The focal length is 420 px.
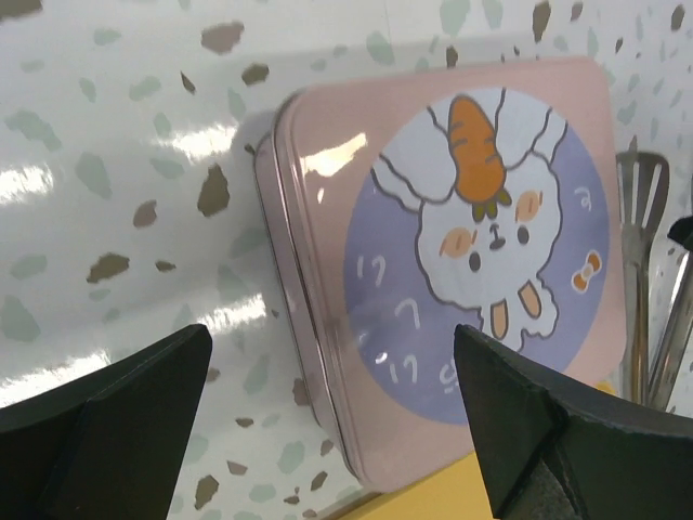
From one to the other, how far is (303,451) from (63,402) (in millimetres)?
195

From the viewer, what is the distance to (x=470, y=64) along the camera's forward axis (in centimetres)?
24.9

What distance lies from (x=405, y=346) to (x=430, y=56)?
0.163 meters

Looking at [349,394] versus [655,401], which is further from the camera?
[655,401]

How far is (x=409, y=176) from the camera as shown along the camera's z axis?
177mm

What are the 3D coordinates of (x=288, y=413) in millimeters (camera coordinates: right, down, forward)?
(-37, 86, 243)

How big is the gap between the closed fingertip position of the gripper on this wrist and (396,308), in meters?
0.044

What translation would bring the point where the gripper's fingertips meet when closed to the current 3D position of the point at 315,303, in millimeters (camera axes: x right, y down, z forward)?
(-7, -8, 19)

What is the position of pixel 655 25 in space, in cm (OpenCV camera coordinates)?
(22.3, -17.5, 30.8)

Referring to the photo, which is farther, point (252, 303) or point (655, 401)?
point (655, 401)

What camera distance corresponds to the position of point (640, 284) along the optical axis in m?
0.325

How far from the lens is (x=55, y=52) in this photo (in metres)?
0.168

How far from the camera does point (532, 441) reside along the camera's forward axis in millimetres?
86

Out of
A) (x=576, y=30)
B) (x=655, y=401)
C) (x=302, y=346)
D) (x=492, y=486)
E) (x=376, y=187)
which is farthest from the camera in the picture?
(x=655, y=401)

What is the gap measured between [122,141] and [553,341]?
0.234 m

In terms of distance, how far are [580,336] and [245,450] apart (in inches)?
7.83

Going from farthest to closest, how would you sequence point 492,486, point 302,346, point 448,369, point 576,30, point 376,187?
1. point 576,30
2. point 302,346
3. point 448,369
4. point 376,187
5. point 492,486

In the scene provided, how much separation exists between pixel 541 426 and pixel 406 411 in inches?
4.58

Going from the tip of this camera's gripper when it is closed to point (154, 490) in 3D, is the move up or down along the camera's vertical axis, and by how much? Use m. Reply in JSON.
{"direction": "down", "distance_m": 0.032}

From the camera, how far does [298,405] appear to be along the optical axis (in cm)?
24.5

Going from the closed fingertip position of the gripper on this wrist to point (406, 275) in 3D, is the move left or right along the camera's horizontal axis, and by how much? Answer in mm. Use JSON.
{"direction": "right", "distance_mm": 31}

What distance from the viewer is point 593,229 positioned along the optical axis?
22.8 cm

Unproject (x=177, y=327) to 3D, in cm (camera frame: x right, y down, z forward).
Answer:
(-8.8, 3.2, 20.8)

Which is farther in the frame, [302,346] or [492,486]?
[302,346]

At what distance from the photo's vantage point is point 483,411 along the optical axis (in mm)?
116

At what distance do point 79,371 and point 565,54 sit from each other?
0.339 meters

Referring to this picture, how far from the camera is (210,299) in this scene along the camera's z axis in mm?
213
